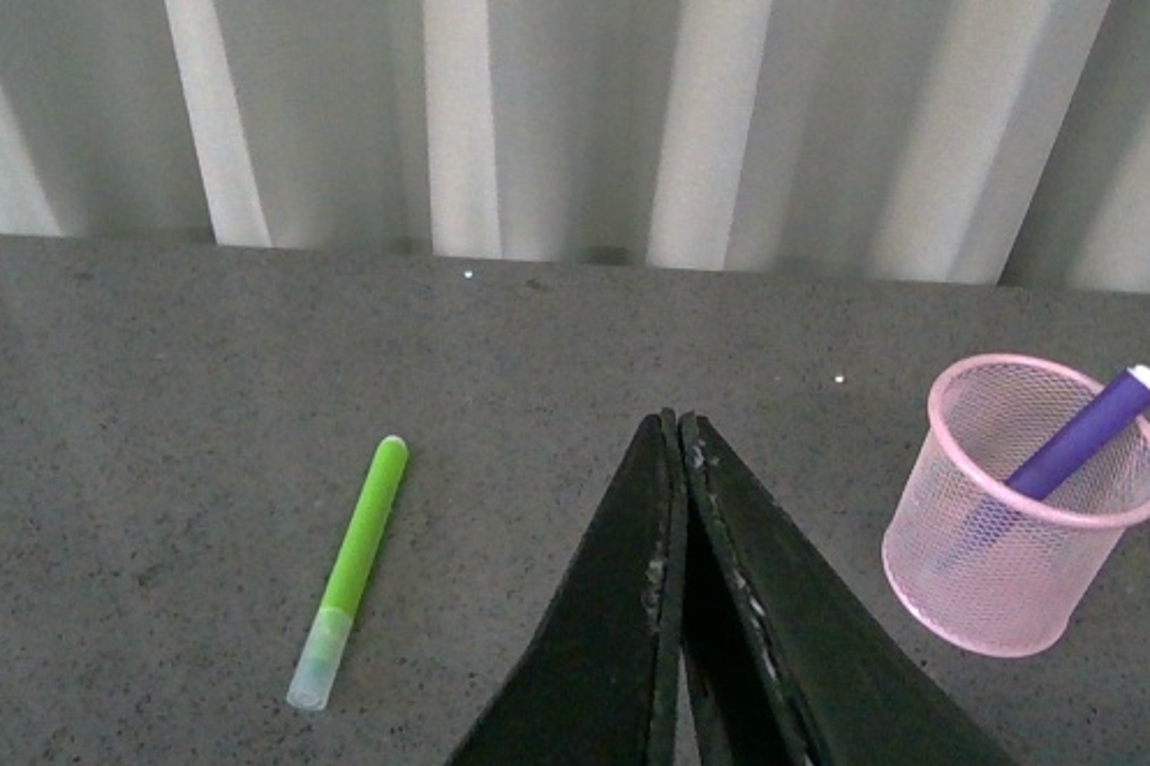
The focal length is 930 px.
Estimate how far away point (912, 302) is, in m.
0.599
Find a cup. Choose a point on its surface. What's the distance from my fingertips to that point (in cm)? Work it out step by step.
Where the fingertips would meet: pixel (658, 451), depth ≈ 10.2 cm
Cup: pixel (991, 565), depth ≈ 35.6 cm
Ahead = object depth − fingertip depth = 35.6 − 10.2 = 25.4 cm
Right of the fingertips ≈ 15.2 cm
Down from the fingertips ≈ 9.9 cm
Total distance = √(ahead² + right² + down²) = √(25.4² + 15.2² + 9.9²) = 31.2 cm
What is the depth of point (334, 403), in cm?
49.1
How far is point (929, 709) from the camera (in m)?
0.061
